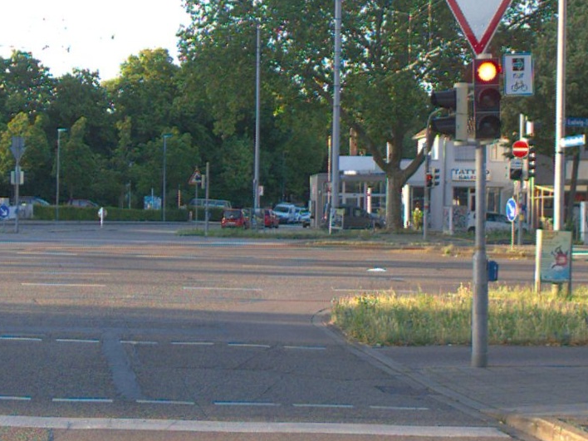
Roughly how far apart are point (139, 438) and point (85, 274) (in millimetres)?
18326

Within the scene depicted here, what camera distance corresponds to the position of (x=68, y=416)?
10189 millimetres

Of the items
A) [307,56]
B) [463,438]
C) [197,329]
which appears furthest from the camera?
[307,56]

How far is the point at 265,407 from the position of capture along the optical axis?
1111cm

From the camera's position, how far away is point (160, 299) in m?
22.3

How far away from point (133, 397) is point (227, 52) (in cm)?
5508

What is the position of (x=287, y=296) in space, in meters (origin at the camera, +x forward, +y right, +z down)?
(24.18, -0.13, 1.30)

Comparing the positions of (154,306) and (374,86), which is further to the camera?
(374,86)

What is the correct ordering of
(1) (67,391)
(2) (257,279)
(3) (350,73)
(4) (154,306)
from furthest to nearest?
(3) (350,73), (2) (257,279), (4) (154,306), (1) (67,391)

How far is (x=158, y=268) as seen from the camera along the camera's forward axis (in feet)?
97.1

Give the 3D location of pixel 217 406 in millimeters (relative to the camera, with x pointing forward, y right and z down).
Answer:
(11097, -634, 1467)

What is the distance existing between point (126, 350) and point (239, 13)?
5841 cm

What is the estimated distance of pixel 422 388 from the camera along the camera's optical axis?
13.2 m

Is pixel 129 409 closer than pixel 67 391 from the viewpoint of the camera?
Yes

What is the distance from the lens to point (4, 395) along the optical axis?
1125 centimetres

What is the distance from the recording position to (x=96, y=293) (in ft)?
76.3

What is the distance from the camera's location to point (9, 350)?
14.2 metres

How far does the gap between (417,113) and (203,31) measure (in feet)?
38.9

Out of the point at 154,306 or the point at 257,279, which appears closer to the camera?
the point at 154,306

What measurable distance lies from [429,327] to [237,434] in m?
8.14

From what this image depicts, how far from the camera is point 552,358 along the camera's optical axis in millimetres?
15222

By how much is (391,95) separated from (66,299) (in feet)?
145

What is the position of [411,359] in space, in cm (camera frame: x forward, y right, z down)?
(1540, 131, 149)
